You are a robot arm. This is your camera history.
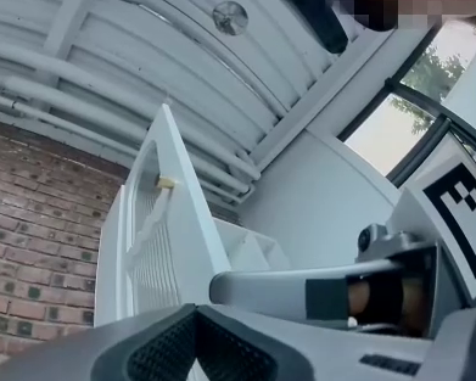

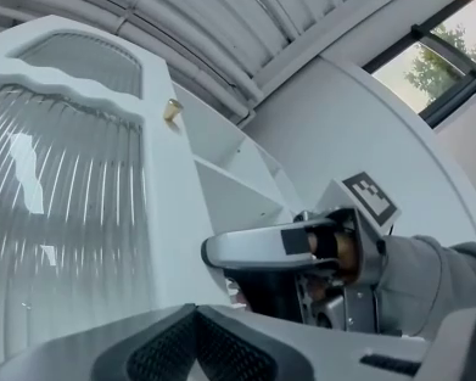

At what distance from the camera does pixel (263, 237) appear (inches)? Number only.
4.6
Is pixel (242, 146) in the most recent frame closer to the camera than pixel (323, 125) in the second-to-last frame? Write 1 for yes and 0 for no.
1
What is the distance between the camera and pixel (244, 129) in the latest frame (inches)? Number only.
67.2
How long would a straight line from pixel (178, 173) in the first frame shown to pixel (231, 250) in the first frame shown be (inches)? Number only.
35.4
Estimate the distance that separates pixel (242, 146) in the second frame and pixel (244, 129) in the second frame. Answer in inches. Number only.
41.4
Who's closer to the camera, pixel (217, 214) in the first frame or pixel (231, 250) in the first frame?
pixel (231, 250) in the first frame
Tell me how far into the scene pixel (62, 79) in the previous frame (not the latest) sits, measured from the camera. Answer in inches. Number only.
33.6
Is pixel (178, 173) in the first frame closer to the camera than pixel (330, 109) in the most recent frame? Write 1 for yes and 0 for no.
1
